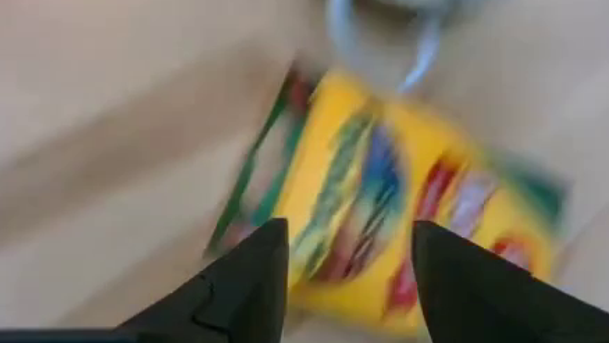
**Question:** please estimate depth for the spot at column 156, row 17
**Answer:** Around 13.9 centimeters.

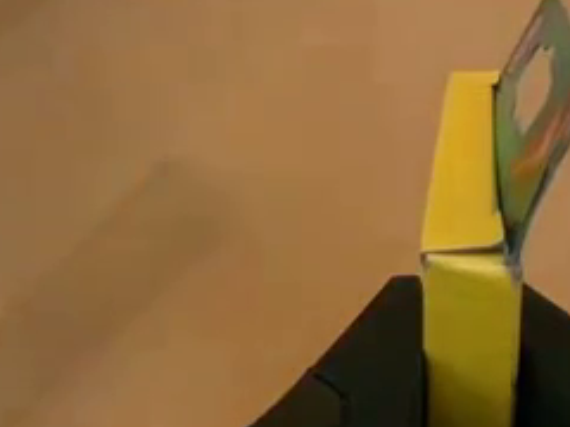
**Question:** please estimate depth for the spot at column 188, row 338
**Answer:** Around 19.0 centimeters.

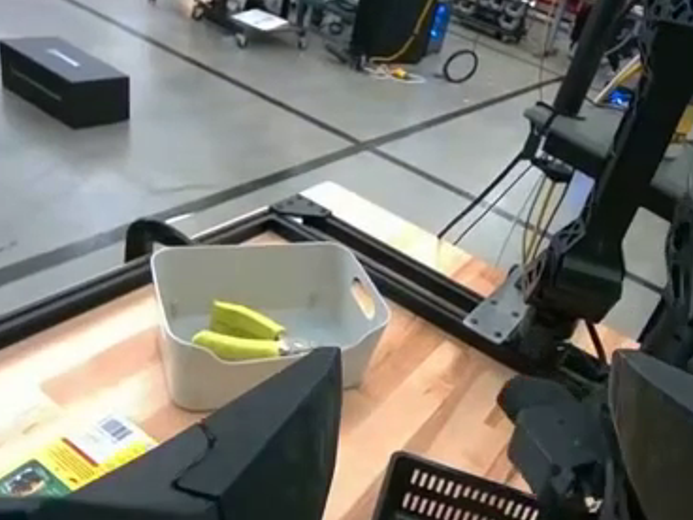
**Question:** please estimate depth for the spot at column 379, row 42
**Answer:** Around 419.1 centimeters.

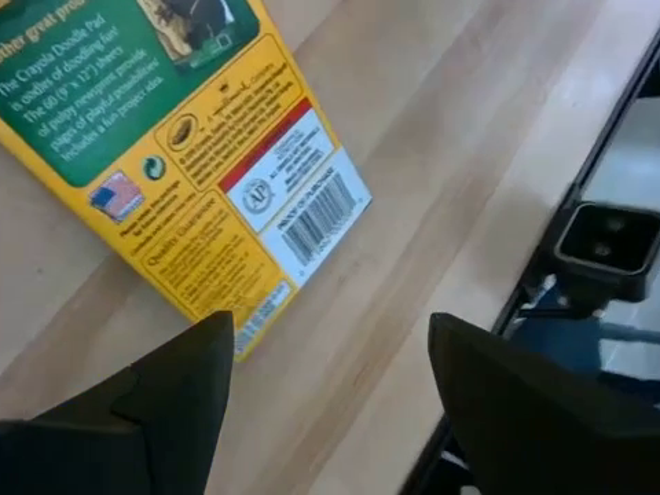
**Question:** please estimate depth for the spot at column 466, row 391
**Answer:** Around 9.0 centimeters.

